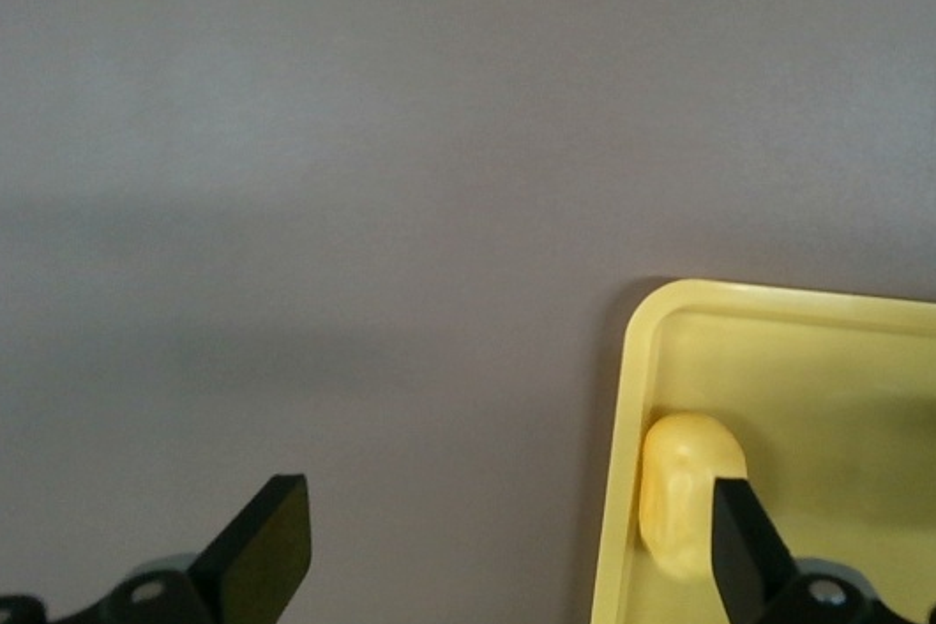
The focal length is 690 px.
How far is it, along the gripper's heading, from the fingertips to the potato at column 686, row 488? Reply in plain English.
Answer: That'd be 195mm.
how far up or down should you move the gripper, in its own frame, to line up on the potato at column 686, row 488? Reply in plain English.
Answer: It's 76mm down.
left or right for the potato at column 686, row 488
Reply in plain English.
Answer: Right!
